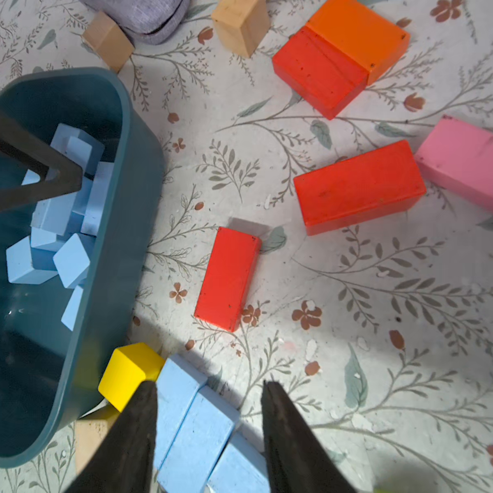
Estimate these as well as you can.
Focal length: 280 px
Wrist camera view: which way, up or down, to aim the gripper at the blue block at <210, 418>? Down, in its own frame.
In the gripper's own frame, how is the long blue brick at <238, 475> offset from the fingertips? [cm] Go 1.6 centimeters to the right, 9.8 centimeters down and 2.5 centimeters forward.
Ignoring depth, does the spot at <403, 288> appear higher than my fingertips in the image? Yes.
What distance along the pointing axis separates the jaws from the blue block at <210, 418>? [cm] I'd say 4.5 centimeters.
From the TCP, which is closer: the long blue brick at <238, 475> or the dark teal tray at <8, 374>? Closer one's the long blue brick.
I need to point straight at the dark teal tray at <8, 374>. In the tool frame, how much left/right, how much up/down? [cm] The in-plane displacement from the gripper axis to the dark teal tray at <8, 374> amounts to 17.4 centimeters to the left and 11.3 centimeters down.
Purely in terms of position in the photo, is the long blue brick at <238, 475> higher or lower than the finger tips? The long blue brick at <238, 475> is lower in the photo.
